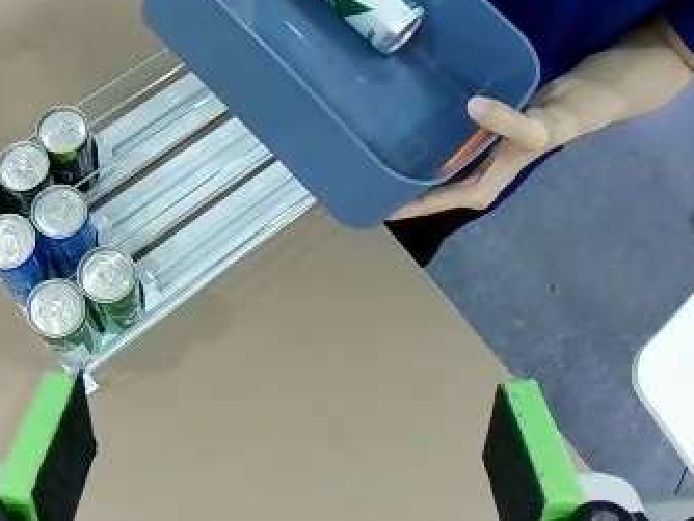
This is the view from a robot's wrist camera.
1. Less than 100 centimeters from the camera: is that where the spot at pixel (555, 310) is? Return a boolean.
False
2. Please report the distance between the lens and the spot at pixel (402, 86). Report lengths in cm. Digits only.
65.4
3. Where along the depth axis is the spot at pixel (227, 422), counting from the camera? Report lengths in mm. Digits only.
748
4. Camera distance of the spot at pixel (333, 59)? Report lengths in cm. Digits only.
65.2
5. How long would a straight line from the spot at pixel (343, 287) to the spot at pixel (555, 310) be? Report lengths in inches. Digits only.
43.3
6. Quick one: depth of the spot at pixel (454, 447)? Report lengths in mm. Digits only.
751
